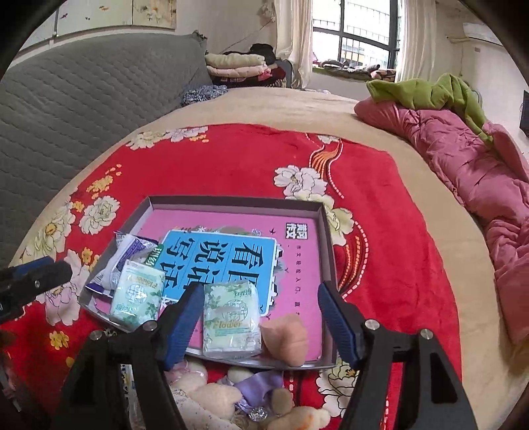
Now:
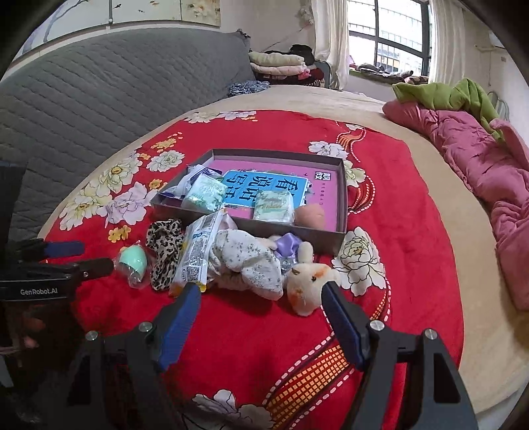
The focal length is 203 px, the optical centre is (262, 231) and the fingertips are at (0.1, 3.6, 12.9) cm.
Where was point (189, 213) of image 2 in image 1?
[121, 332]
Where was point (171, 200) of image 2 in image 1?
[100, 300]
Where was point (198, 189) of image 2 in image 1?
[125, 294]
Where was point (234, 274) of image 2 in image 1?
out of view
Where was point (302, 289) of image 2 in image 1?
out of view
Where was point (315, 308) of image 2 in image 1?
out of view
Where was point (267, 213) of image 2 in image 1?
[222, 337]
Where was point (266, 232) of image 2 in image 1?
[224, 366]
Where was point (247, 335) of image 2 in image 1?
out of view
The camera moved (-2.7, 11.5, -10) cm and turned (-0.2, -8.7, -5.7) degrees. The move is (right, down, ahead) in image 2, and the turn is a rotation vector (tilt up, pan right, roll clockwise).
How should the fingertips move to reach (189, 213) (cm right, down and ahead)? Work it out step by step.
Same point in image 1: (121, 332)
Lens distortion: too large to triangulate
Estimated depth ≈ 27.5 cm
Right of the camera ≈ -10.3 cm
Down from the camera ≈ -2.6 cm
From the fingertips = (right, down, depth) - fingertips = (-10.3, -2.6, 27.5) - (0.1, 3.6, 12.9) = (-10.4, -6.2, 14.6) cm
Between the fingers? no
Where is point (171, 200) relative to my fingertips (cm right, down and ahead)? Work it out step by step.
Same point in image 1: (100, 300)
Lens distortion: too large to triangulate
Estimated depth ≈ 32.4 cm
Right of the camera ≈ -15.7 cm
Down from the camera ≈ -5.3 cm
From the fingertips = (right, down, depth) - fingertips = (-15.7, -5.3, 32.4) - (0.1, 3.6, 12.9) = (-15.8, -8.9, 19.5) cm
Between the fingers? no
